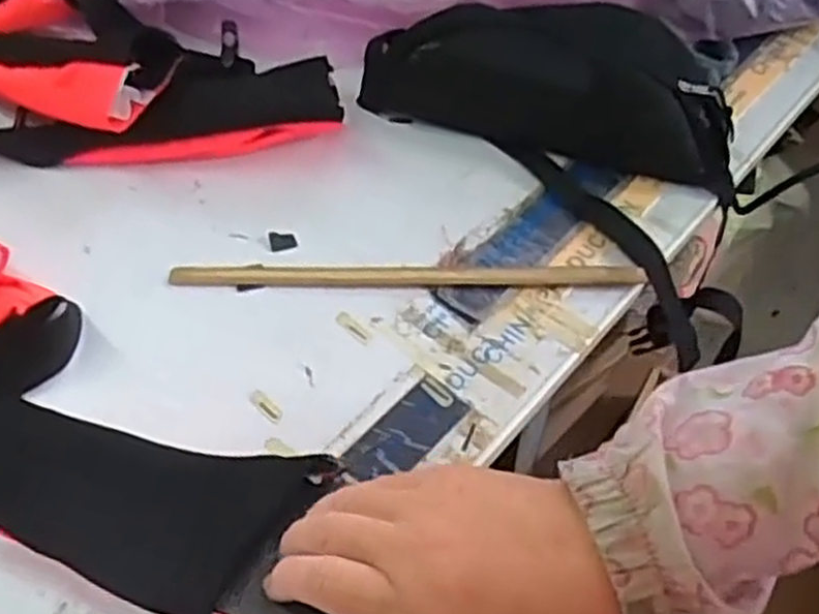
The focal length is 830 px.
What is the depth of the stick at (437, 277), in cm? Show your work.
Edges: (168, 277), (646, 277)
True size ~ 34.6 cm
Apparent size = 646 - 168 = 478 px
Distance = focal length * true size / apparent size = 830 * 34.6 / 478 = 60.1 cm
